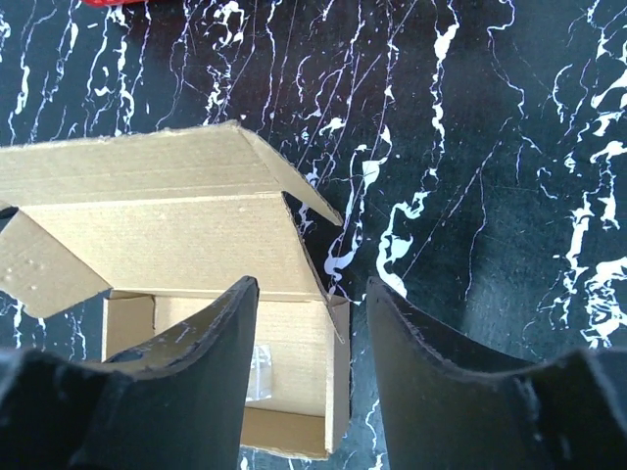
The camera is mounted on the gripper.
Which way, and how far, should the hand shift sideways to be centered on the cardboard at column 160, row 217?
It's 0.085 meters left.
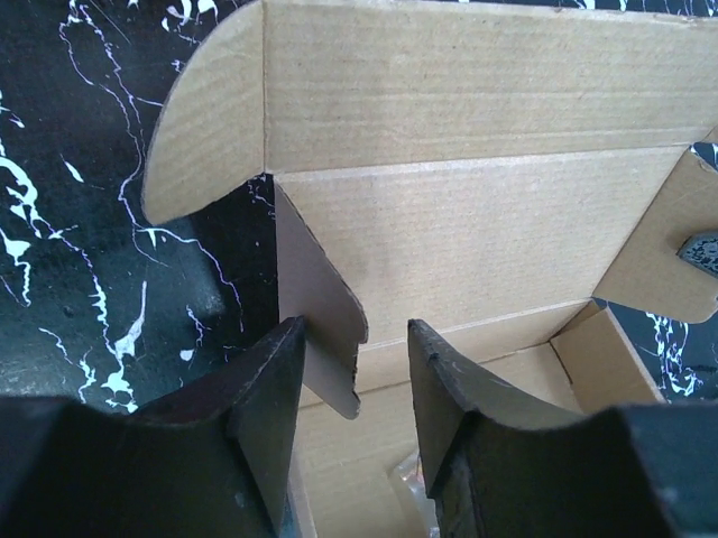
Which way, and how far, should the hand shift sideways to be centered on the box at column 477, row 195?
It's 0.042 meters right.
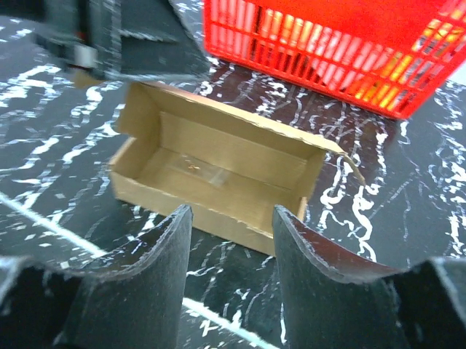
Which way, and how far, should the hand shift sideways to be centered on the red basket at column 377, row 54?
It's 0.213 meters right.
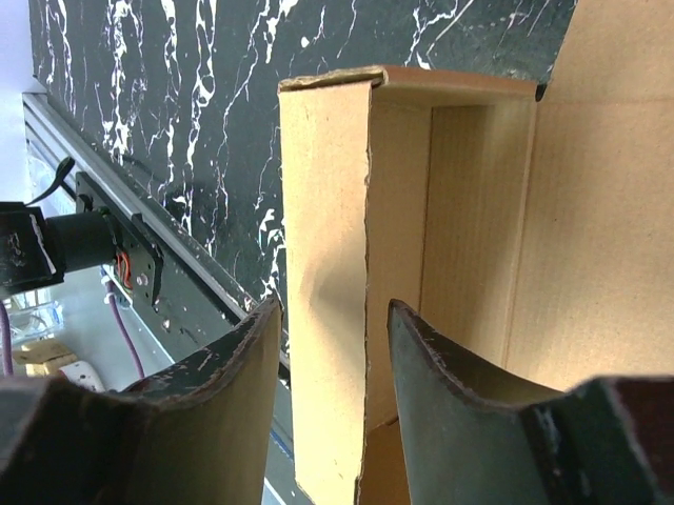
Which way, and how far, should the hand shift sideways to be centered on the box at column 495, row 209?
It's 0.075 meters right.
